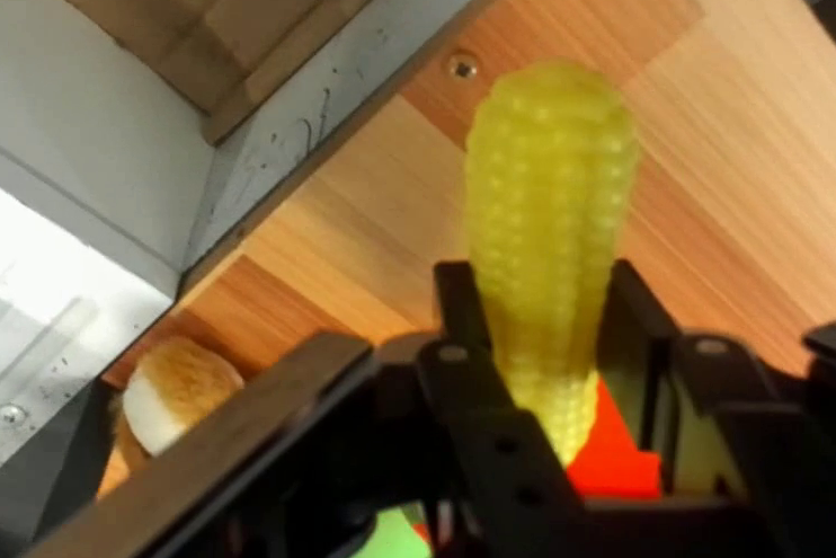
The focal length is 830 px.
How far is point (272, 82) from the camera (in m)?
0.28
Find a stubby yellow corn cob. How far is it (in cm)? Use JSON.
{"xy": [552, 145], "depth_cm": 13.7}
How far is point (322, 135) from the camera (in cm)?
21.2
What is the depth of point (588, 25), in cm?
18.0
